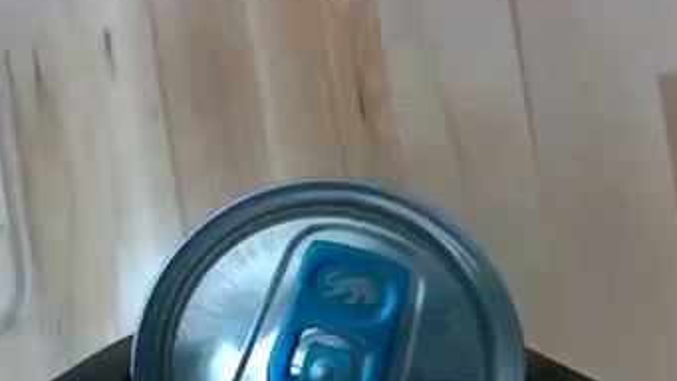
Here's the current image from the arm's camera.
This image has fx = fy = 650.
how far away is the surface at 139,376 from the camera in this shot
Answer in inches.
3.2 in
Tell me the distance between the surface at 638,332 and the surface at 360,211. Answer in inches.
6.7 in
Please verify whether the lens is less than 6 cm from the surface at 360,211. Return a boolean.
False
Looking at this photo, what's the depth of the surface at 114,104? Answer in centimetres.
22.0 cm
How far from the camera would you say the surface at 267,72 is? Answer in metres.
0.225 m
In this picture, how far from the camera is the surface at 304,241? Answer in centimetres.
8.6 cm
